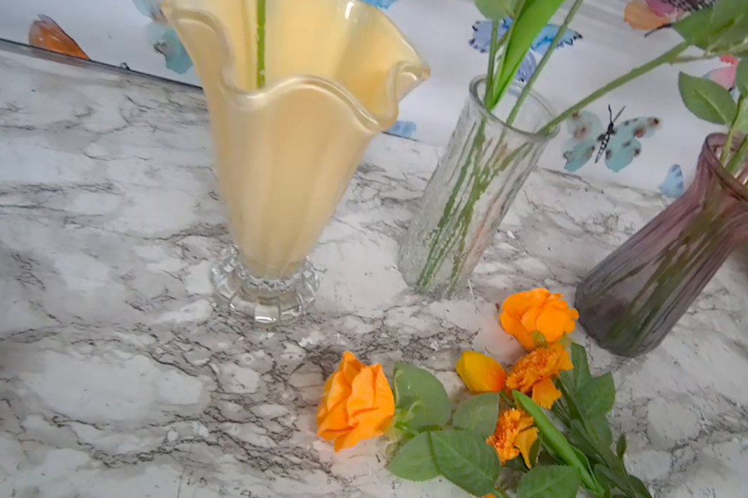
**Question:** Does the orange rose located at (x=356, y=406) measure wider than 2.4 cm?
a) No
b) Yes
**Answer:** b) Yes

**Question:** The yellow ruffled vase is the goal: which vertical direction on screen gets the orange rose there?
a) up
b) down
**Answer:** a) up

